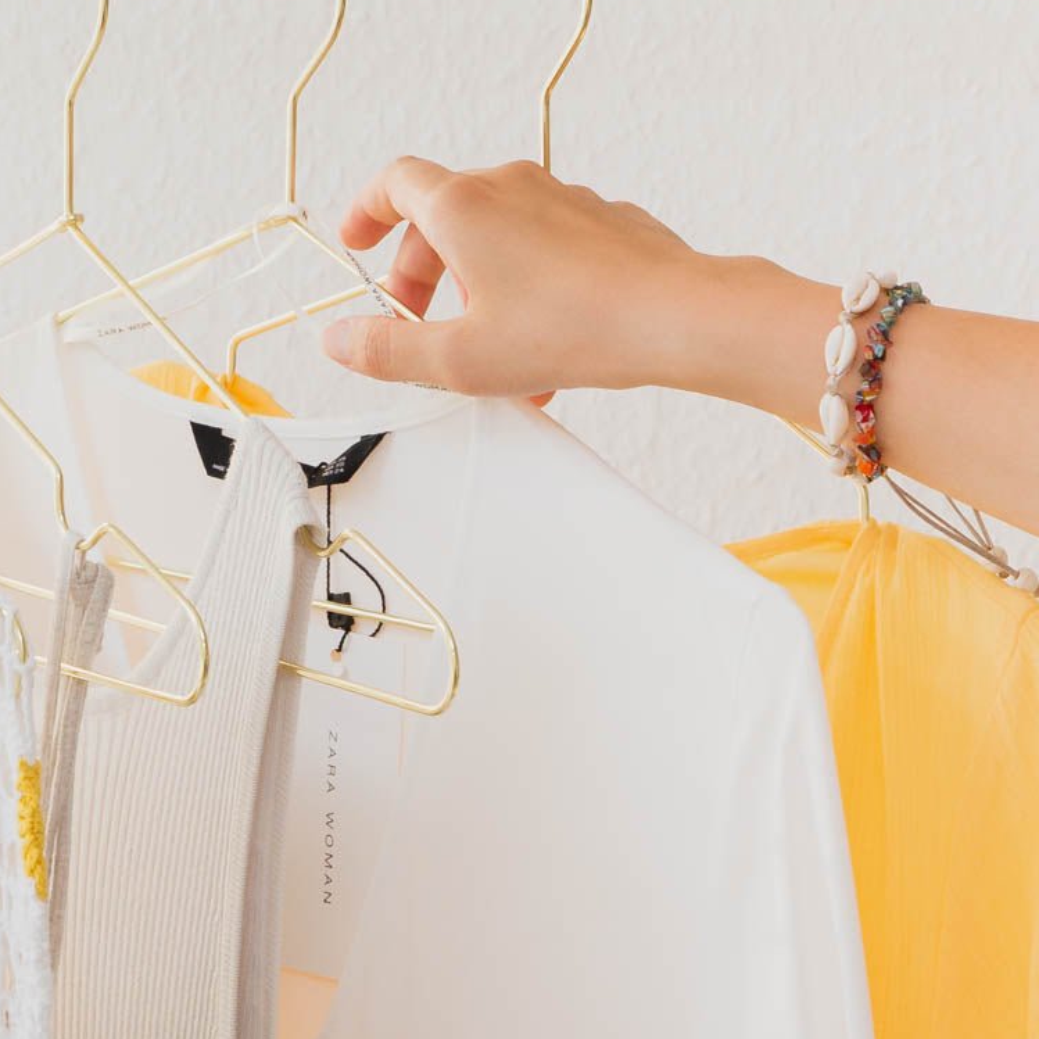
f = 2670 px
Please give distance of the clothing label @ <340, 787> from the gold wire hanger @ <204, 372>.
Answer: around 19.8 centimetres
Less than 200 centimetres from the camera: is that where the clothing label @ <340, 787> is? Answer yes or no.
Answer: yes
What is the depth value of the beaded bracelet @ <842, 362>?
Answer: around 79.0 centimetres
For my depth test, please say which of the gold wire hanger @ <204, 372> and the surface at <144, 536> is the farther object.
Answer: the surface at <144, 536>
camera to the black clothing tag @ <314, 472> distance pls
Answer: around 92.0 centimetres
